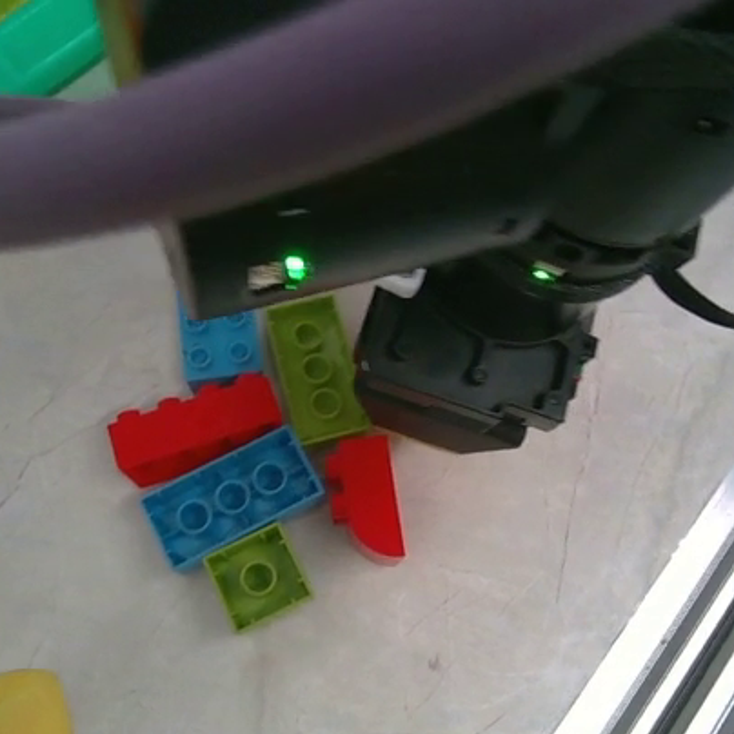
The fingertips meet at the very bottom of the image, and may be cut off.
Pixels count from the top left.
Q1. What's the fingertip-to-target distance if the target is the small lime brick @ (257, 575)? (in centimetres) Number only.
A1. 18.5

Q2. Quick check: fingertips to the blue brick @ (235, 496), along the approach axis, how far? (in centimetres) Number only.
A2. 16.9

Q3. Is the robot's tool lined up with the blue brick @ (235, 496), allowing 4 centimeters of error?
A3. No

